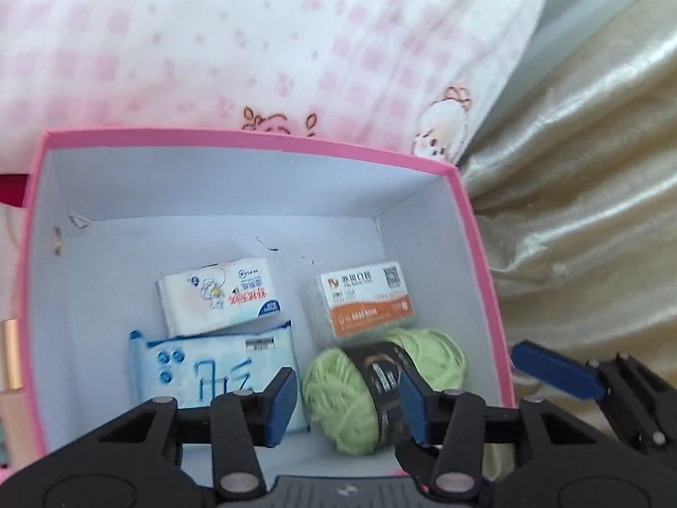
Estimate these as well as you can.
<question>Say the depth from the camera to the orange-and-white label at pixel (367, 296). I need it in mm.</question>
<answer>290 millimetres.</answer>
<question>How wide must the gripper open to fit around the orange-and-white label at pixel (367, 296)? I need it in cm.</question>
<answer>4.8 centimetres.</answer>
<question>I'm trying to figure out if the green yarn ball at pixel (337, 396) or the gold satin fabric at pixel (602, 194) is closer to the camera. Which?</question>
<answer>The green yarn ball.</answer>
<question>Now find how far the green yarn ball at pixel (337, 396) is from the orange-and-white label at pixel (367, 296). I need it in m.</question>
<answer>0.091 metres.</answer>
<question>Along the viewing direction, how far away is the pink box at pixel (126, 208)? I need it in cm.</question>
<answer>22.2 centimetres.</answer>
